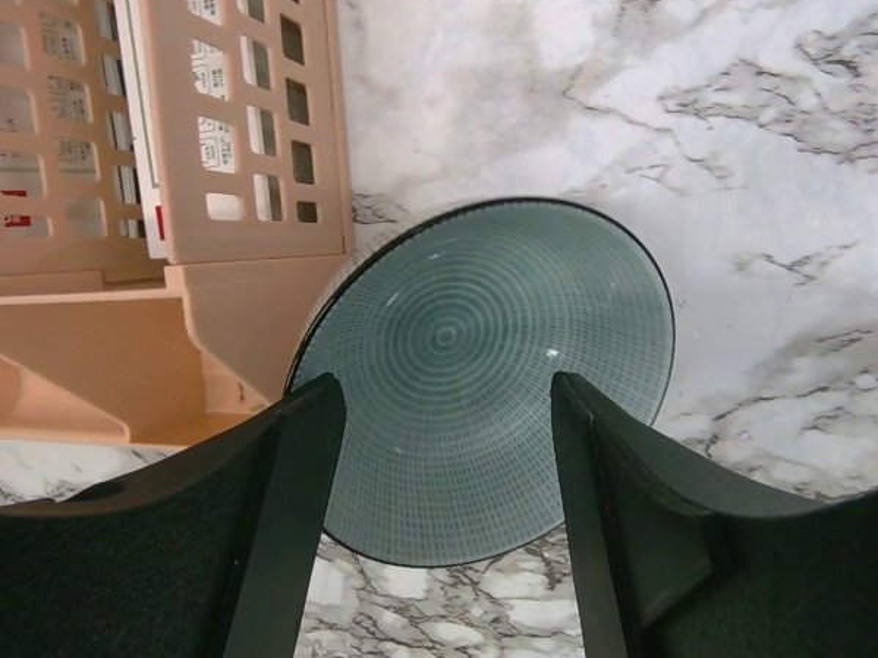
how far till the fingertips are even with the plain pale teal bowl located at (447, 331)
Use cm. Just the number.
3.3
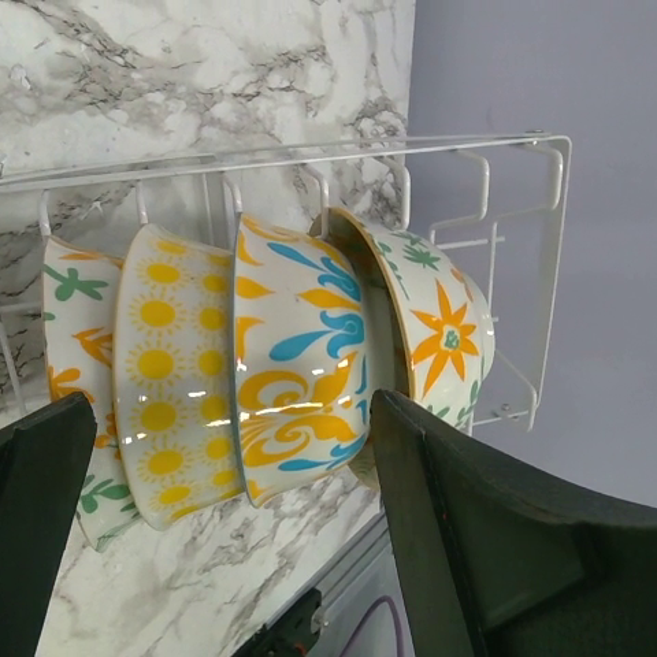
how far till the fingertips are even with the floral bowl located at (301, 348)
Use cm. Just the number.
2.5
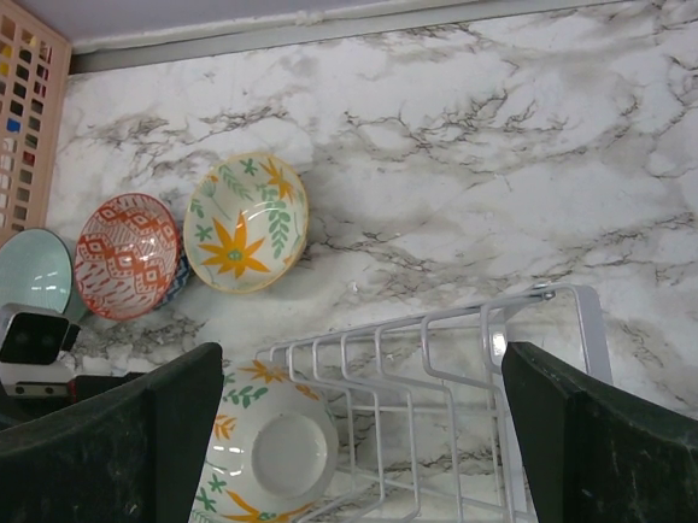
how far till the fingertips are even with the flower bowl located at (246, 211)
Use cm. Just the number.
26.4
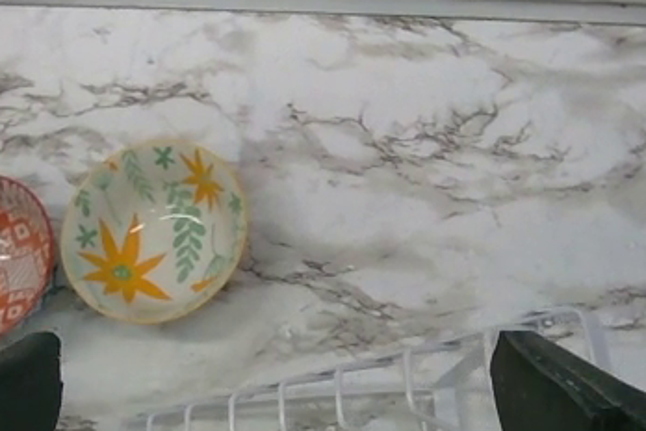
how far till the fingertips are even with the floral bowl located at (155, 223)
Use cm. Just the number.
25.8
